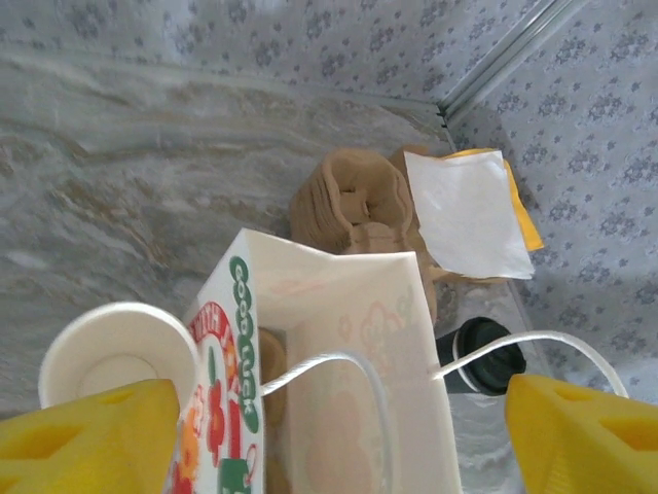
> What is the distance between the camera and the open bag located at 339,340? No need to be exact. Reply in plain English.
The depth is 319 mm.
> Is the separation between the spot at 24,128 and the camera under 800 mm?
yes
> Looking at this photo, what's the depth of the spot at 606,341? No need to be exact. Reply in plain English.
Looks like 654 mm.
